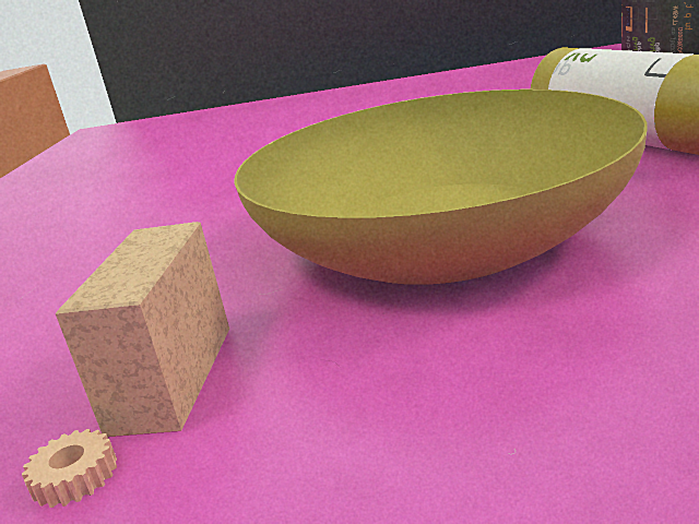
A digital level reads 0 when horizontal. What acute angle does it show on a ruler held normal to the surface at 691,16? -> 0°
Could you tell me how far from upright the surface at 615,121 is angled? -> 17°
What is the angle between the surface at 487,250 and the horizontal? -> 54°
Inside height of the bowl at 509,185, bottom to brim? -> 4.0 cm
